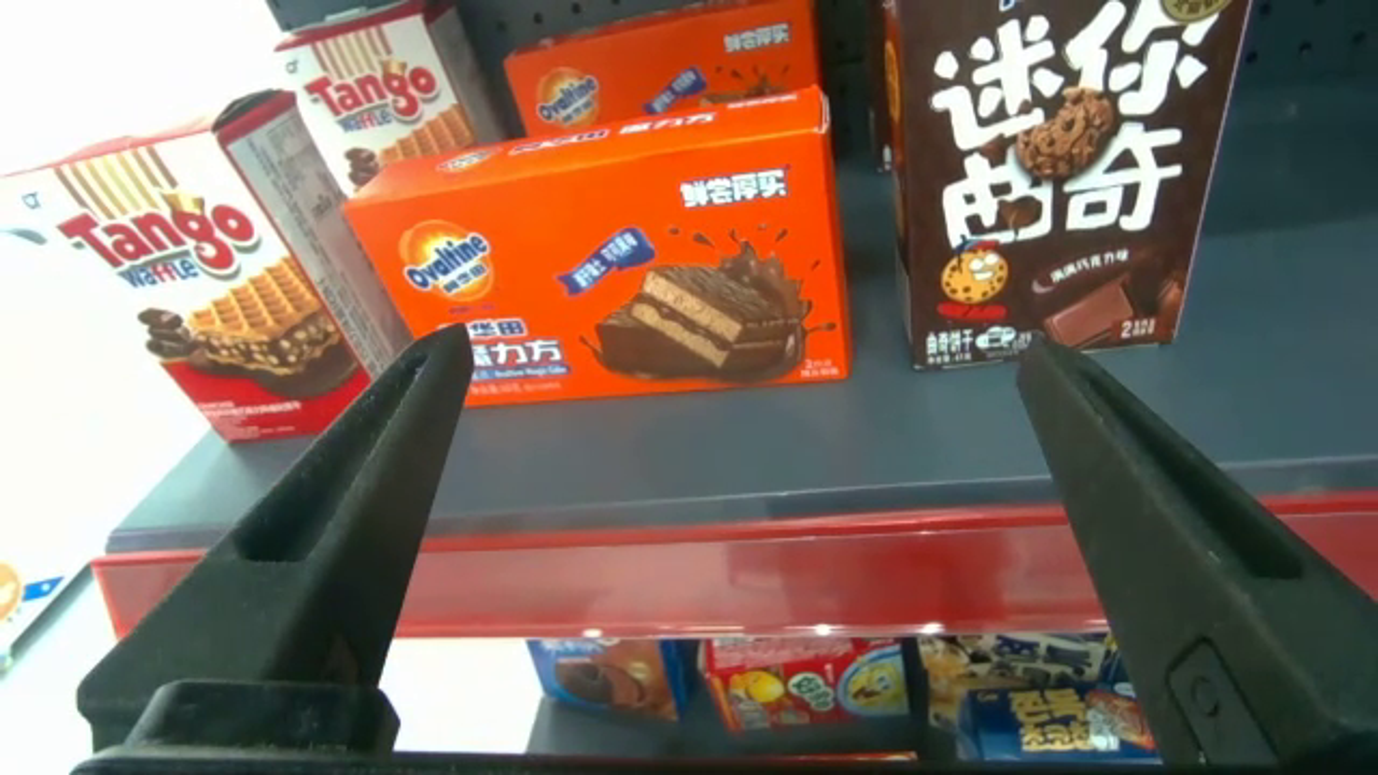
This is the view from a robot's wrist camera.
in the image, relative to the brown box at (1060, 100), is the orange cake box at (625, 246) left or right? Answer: left
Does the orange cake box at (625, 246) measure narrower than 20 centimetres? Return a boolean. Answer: true
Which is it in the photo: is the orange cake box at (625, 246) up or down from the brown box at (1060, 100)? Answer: down
